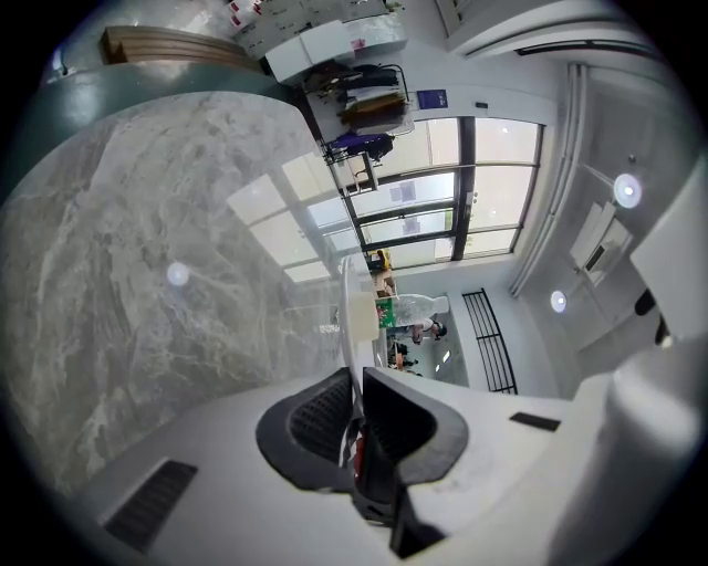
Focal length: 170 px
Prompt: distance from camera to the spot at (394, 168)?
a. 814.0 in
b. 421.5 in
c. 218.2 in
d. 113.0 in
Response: d

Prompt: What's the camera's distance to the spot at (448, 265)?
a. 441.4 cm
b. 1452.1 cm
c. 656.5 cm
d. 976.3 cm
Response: a

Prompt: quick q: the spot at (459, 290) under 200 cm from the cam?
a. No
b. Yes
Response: a

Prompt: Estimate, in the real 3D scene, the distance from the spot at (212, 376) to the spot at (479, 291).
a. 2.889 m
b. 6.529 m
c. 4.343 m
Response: b

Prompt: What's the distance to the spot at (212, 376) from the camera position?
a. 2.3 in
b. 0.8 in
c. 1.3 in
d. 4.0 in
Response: d

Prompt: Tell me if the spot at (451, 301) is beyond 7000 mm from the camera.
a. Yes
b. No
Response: b

